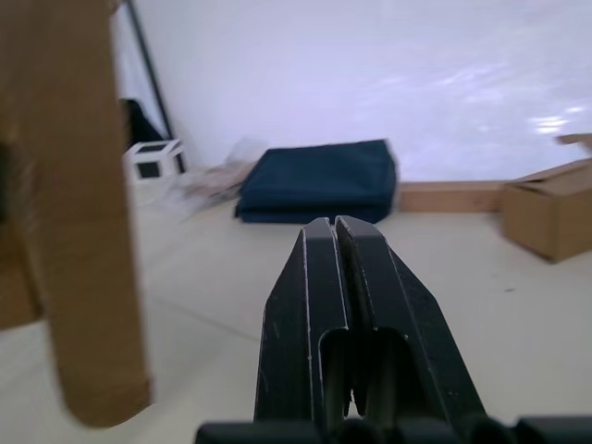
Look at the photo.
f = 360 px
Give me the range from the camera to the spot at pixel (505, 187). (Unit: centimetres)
37.3 centimetres from the camera.
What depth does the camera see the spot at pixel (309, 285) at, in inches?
It's about 2.6 inches away.
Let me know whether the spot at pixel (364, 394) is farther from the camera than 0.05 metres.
Yes
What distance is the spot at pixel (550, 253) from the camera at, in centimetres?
Maybe 33.4 centimetres.
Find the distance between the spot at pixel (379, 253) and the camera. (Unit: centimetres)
The spot at pixel (379, 253) sits about 7.4 centimetres away.
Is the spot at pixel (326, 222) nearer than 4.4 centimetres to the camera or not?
No
